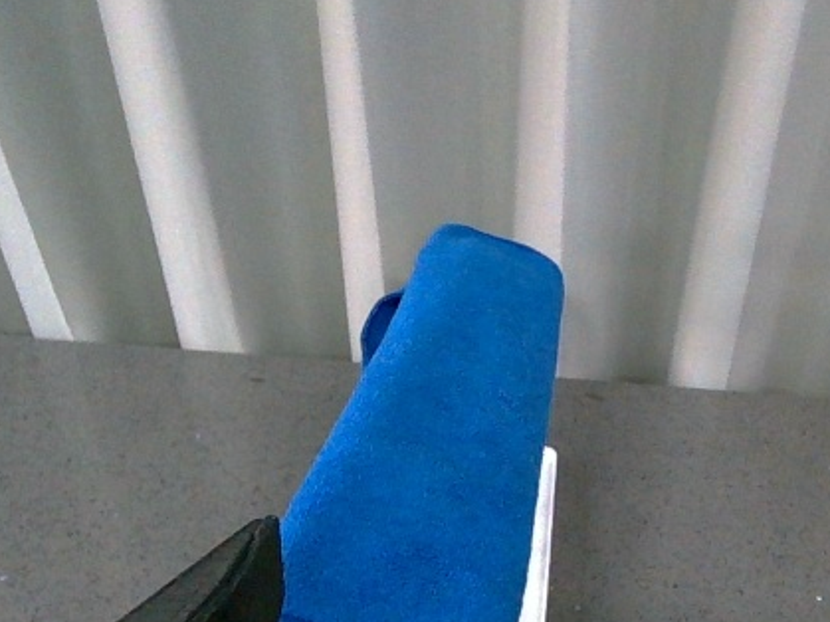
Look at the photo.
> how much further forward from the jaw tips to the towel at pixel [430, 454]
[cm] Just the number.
20.4
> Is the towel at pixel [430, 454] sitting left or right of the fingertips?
left
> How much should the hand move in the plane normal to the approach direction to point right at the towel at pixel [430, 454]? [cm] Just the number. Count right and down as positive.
(-5.0, 12.7)
